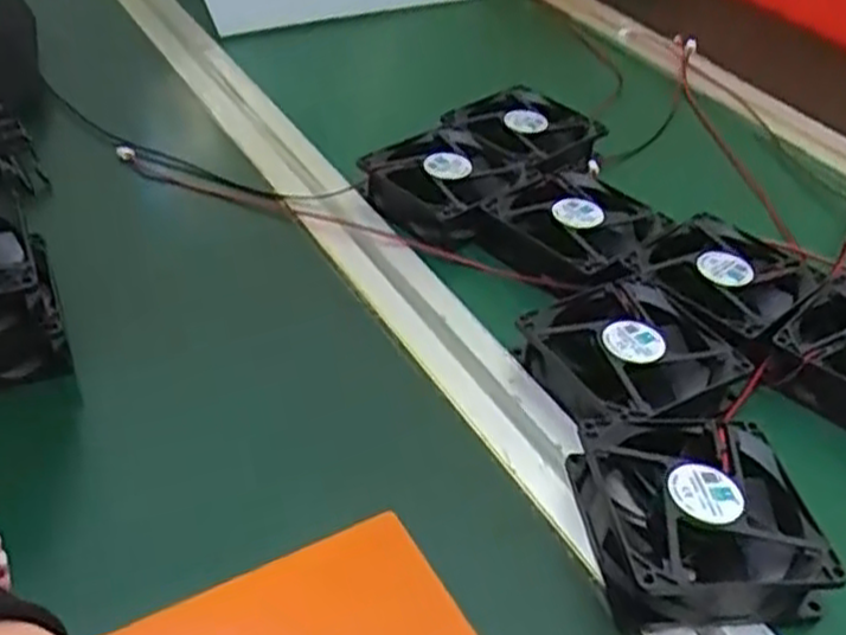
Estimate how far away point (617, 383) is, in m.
0.388
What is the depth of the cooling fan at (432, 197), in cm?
51.7
